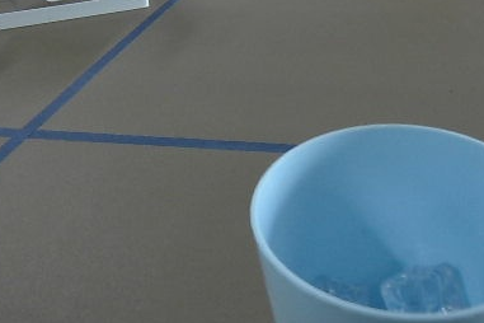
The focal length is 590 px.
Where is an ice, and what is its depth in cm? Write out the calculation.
Position in the image: (421, 289)
Edge pixels: (382, 293), (464, 286)
Apparent size = sqrt((464 - 382)^2 + (293 - 286)^2) = 82 px
True size ≈ 2.6 cm
Depth = focal length * true size / apparent size = 590 * 2.6 / 82 = 18.7 cm
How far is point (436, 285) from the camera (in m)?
0.19
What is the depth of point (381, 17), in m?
0.53
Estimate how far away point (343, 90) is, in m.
0.40
